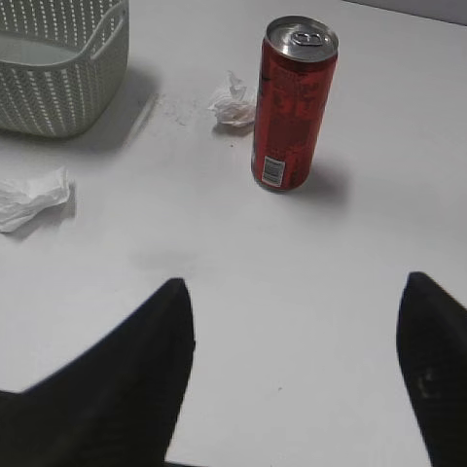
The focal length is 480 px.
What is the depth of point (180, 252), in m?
0.39
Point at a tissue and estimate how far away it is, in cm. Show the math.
Position in the image: (233, 99)
Edge pixels: (222, 123), (247, 86)
Size in pixels = √((247 − 222)² + (123 − 86)²) = 45 px
Real size ≈ 4.3 cm
Depth = focal length × real size ÷ size in pixels = 480 × 4.3 ÷ 45 = 45.9 cm
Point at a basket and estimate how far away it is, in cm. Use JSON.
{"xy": [75, 65], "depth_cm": 36.8}
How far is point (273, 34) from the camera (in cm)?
34.4
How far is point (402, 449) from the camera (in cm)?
32.8
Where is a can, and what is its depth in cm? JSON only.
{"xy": [300, 46], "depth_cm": 34.1}
